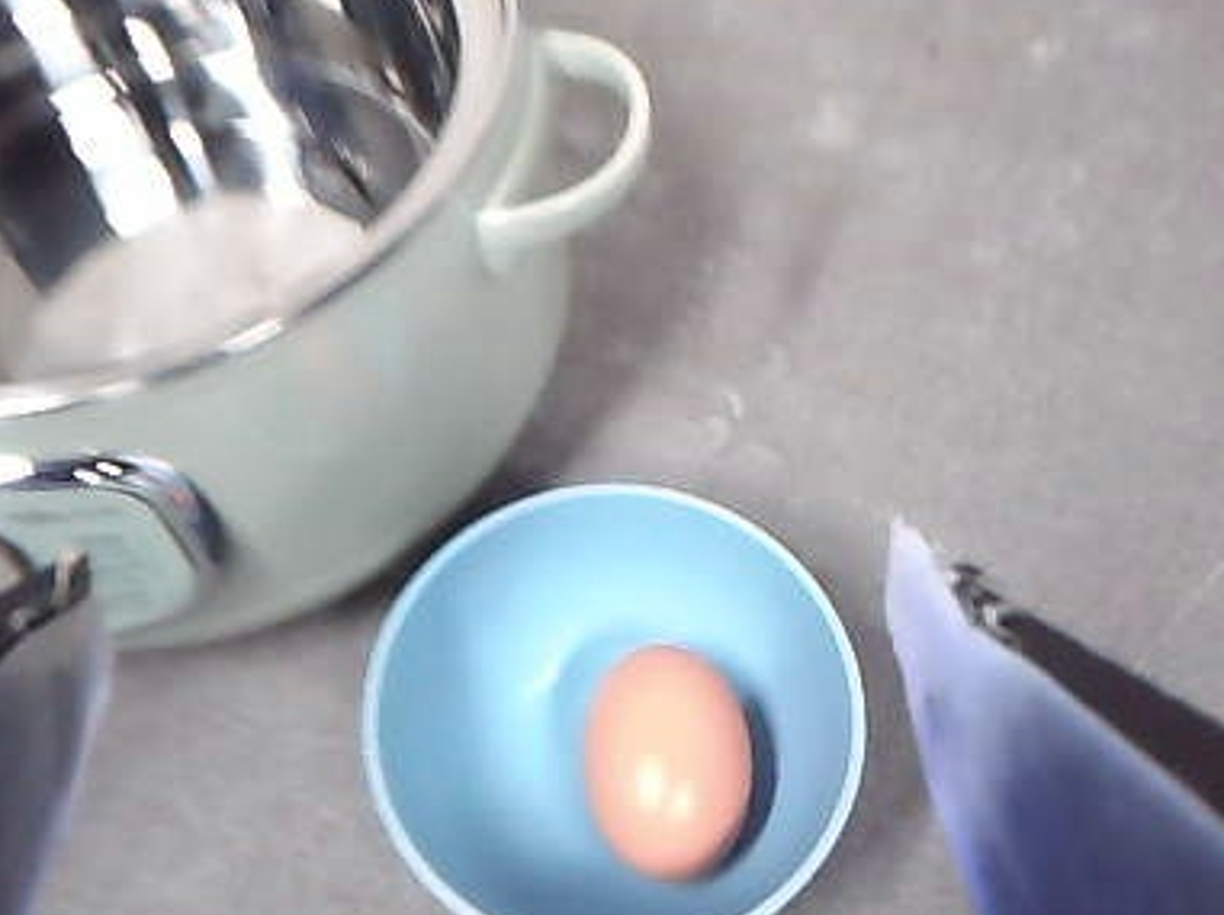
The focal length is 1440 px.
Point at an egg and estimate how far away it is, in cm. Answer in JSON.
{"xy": [669, 759], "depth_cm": 35.5}
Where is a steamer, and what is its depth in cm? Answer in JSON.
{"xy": [97, 191], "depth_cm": 48.6}
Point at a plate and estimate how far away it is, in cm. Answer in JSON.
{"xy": [483, 736], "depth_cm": 38.7}
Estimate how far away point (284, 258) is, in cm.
48.6
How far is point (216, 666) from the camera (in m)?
0.425
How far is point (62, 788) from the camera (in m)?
0.112
